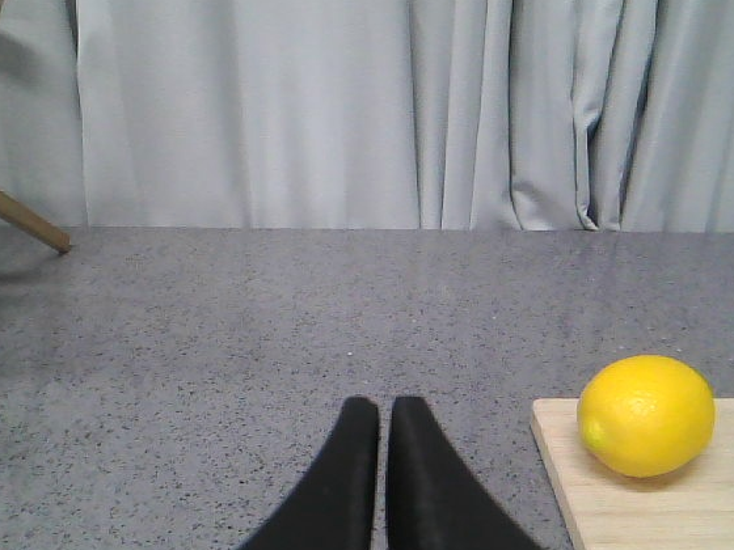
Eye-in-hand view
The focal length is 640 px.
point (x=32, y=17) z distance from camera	0.646 metres
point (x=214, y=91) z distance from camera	0.685 metres
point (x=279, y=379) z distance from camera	0.499 metres
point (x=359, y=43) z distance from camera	0.658 metres
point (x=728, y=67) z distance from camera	0.694 metres
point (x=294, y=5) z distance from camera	0.649 metres
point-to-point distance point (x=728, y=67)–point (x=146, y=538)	0.714 metres
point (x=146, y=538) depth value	0.370 metres
